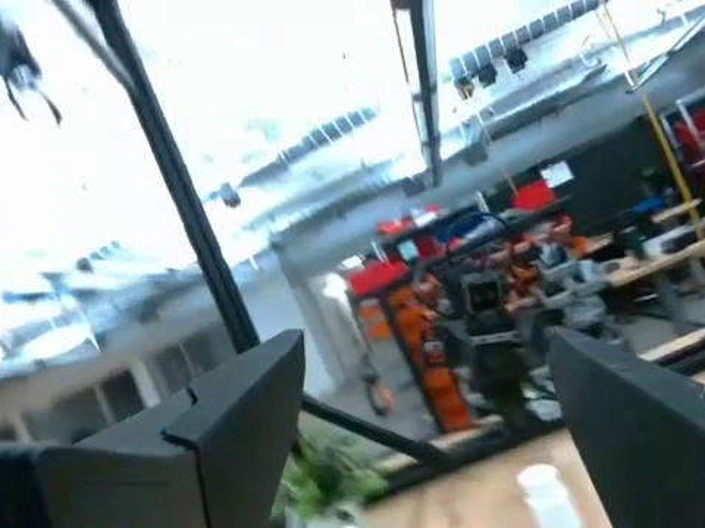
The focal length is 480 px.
Prompt: Self-check: in my camera frame, up or down to aim at the white pill bottle at (548,499)?
Response: down

Prompt: How far across, left or right, is the white pill bottle at (548,499) from the jaws?
Response: right by 15.2 cm

Prompt: How far does the hand have to reach forward to get level with the white pill bottle at (548,499)?
Response: 25.2 cm

